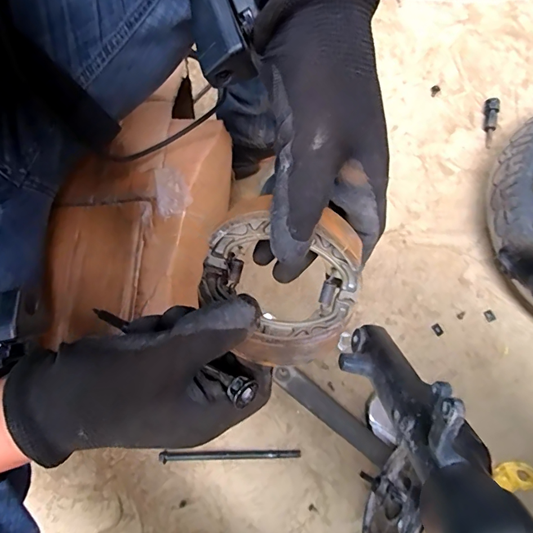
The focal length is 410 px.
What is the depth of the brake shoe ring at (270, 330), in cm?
24.2
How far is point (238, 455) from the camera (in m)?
0.552
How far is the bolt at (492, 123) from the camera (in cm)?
66.0
